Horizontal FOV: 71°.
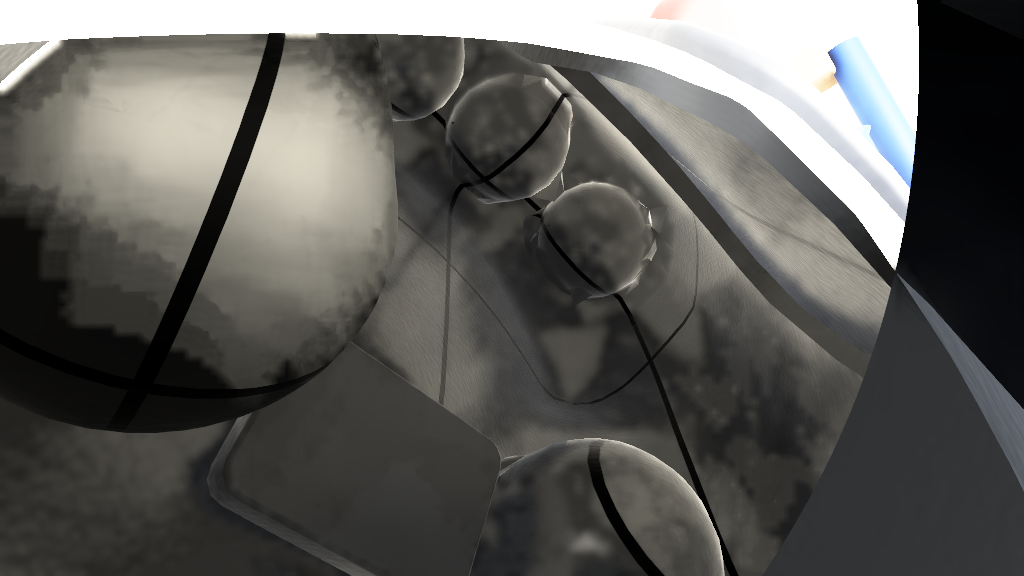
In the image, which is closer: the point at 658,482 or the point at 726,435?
the point at 658,482

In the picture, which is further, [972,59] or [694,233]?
[694,233]

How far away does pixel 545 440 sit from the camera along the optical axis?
8.3 cm

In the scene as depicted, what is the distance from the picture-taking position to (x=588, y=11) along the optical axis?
543mm

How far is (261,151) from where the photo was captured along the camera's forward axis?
2.9 cm

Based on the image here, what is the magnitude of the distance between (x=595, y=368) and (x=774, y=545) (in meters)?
0.044

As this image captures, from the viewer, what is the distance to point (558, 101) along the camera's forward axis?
0.102m

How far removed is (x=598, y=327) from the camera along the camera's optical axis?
0.113 metres

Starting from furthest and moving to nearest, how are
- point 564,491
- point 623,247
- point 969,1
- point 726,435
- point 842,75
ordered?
1. point 842,75
2. point 623,247
3. point 726,435
4. point 564,491
5. point 969,1

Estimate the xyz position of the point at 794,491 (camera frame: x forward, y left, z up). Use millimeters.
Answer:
(68, -27, -19)

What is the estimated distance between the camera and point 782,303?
0.208ft

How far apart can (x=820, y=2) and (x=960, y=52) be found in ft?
4.387

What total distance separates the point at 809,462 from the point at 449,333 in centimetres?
3.8

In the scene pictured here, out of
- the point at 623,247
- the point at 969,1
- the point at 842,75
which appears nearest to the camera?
the point at 969,1

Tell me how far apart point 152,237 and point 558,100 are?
81 mm

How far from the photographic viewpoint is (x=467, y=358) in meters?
0.077

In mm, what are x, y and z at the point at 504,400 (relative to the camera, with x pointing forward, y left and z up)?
(81, 1, -13)

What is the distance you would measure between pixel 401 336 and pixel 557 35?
0.158 ft

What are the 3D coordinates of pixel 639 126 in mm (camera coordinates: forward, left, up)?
(66, -12, 15)

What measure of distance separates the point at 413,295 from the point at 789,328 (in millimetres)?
38

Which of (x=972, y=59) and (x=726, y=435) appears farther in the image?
(x=726, y=435)

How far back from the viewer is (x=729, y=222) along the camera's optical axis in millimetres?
68

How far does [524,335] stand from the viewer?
10.1 cm
